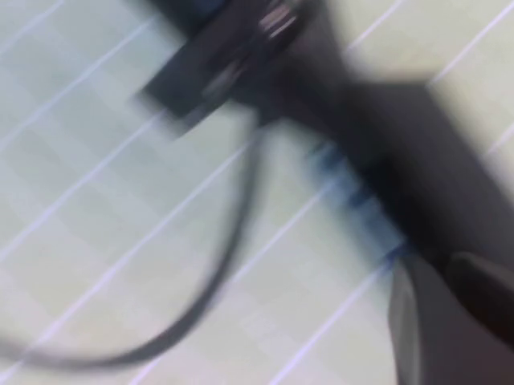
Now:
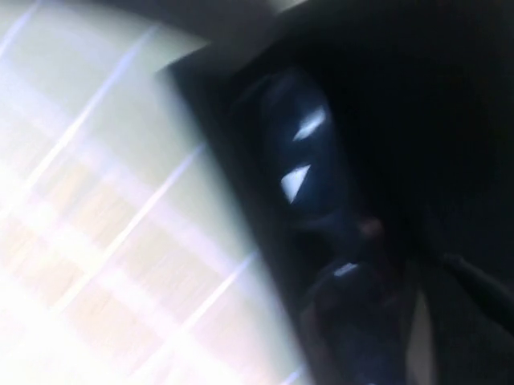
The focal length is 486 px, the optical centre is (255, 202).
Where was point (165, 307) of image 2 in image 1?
[284, 327]
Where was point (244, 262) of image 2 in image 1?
[356, 290]
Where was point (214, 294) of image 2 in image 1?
[329, 317]
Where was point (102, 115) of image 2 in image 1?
[241, 165]
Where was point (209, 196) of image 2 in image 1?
[327, 233]
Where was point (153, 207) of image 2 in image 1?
[279, 239]
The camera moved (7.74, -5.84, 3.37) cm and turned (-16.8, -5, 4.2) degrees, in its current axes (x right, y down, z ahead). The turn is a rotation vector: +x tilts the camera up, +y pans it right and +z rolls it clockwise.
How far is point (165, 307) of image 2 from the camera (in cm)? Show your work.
Same point in image 1: (284, 327)
Lens distortion: small
Without the rotation = (284, 327) rotated by (16.8, 5, -4.2) degrees = (329, 178)
Parallax in x = 329 - 165 = 164 px
Pixels from centre = 329 - 255 = 74 px
Depth = (focal length × move right - pixels from centre × move ahead) / parallax = (486 × 7.74 - 74 × 3.37) / 164 = (3761.64 - 249.38) / 164 = 3512.26 / 164 = 21.4 cm
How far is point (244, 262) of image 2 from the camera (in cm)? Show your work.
Same point in image 1: (356, 290)
Lens distortion: small
Without the rotation = (356, 290) rotated by (16.8, 5, -4.2) degrees = (402, 137)
Parallax in x = 402 - 244 = 158 px
Pixels from centre = 402 - 255 = 147 px
Depth = (focal length × move right - pixels from centre × move ahead) / parallax = (486 × 7.74 - 147 × 3.37) / 158 = (3761.64 - 495.39) / 158 = 3266.25 / 158 = 20.7 cm
